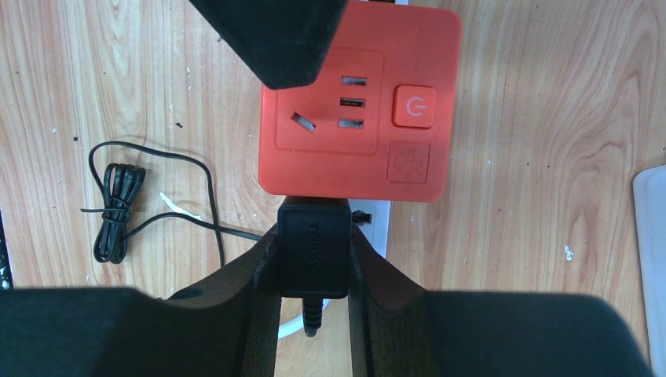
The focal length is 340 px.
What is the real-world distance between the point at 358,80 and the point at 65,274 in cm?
22.6

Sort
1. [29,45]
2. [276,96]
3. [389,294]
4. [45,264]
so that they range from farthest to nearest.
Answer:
[45,264]
[29,45]
[276,96]
[389,294]

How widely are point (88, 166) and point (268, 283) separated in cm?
16.8

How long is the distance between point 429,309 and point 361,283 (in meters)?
0.05

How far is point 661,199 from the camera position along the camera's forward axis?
0.612 feet

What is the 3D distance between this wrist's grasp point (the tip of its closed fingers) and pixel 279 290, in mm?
41

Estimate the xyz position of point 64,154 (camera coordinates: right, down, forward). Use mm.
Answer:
(-157, -19, 197)

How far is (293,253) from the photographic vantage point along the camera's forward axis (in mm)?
119

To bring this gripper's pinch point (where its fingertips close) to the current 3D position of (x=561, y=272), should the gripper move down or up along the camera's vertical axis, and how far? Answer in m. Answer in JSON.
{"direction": "down", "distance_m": 0.037}

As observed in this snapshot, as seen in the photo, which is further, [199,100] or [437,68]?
[199,100]

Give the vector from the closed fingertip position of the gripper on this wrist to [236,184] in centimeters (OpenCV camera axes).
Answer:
(-5.0, -2.1, 5.3)

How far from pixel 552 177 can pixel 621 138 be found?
4.6 centimetres

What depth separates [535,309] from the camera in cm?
3.2

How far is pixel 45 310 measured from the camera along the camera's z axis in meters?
0.03

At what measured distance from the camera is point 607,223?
0.692ft

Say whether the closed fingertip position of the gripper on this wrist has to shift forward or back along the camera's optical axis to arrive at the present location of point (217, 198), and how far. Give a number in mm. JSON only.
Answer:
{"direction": "forward", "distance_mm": 55}

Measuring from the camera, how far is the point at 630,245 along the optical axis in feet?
0.70

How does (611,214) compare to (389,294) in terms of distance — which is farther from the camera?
(611,214)

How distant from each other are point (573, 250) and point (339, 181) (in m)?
0.19

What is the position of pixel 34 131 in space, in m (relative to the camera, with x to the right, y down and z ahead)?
(-0.171, -0.032, 0.194)

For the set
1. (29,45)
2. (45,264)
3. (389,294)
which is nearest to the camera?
(389,294)

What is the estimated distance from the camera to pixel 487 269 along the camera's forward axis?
8.50 inches

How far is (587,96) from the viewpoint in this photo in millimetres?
196

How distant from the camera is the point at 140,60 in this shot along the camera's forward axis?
18.8 centimetres

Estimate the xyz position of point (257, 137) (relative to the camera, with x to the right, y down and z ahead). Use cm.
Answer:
(-4.2, -2.9, 19.7)

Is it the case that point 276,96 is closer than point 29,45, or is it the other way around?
point 276,96

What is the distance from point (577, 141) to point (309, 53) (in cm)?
20.7
